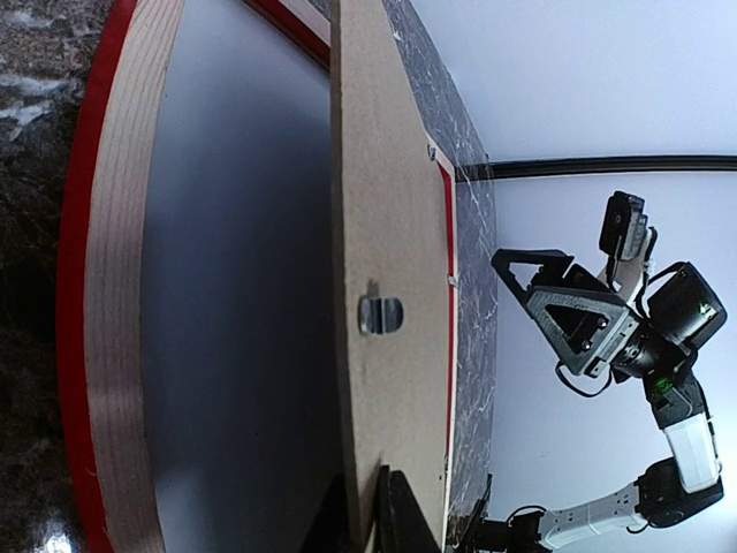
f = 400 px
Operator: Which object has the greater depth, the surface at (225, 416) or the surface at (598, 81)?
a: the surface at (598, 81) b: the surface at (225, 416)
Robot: a
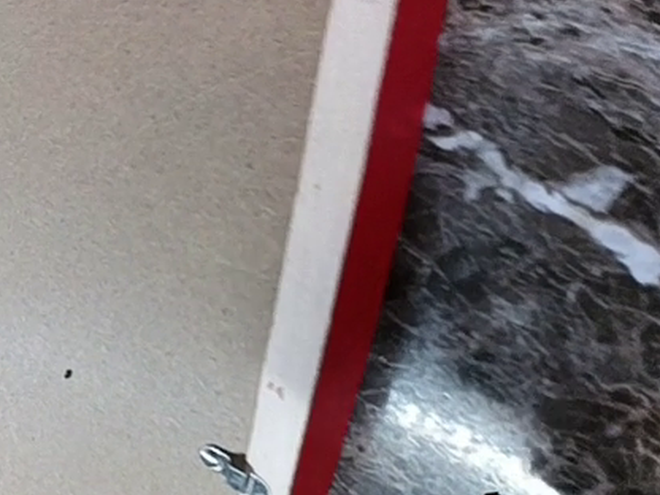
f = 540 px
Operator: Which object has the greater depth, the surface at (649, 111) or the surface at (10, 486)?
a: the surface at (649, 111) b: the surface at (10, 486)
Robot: b
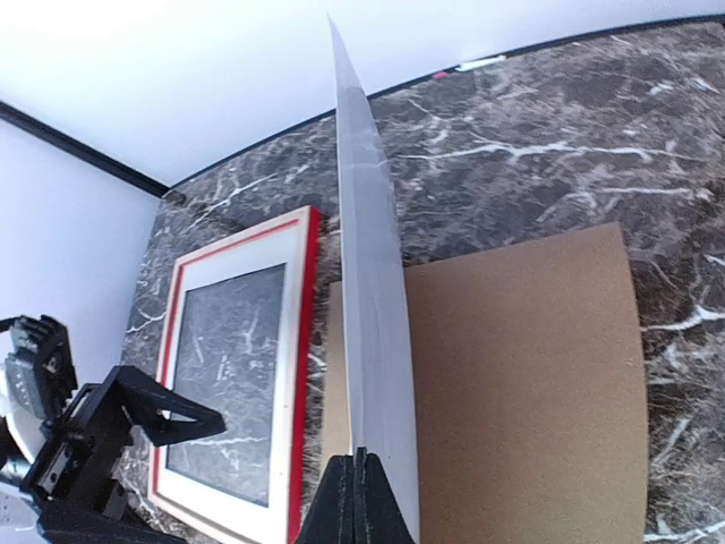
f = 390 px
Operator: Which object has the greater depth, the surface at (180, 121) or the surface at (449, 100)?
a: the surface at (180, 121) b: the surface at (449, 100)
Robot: a
